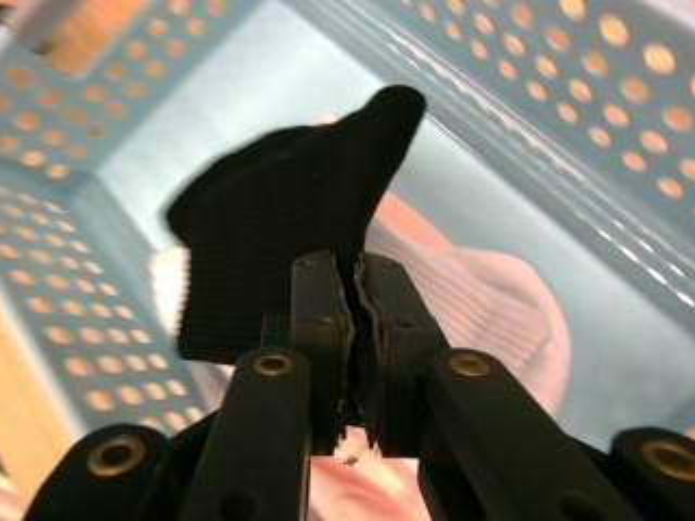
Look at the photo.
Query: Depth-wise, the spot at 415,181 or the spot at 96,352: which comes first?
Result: spot at 96,352
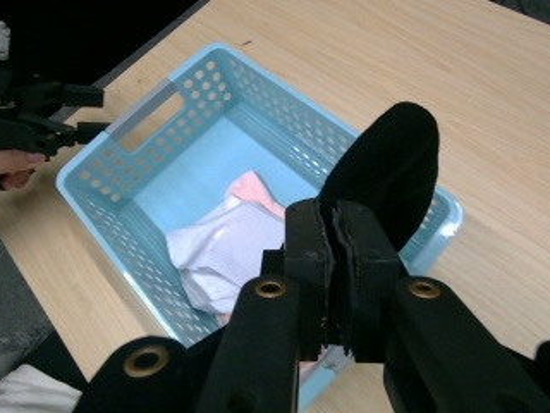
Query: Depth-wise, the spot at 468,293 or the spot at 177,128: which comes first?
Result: spot at 468,293
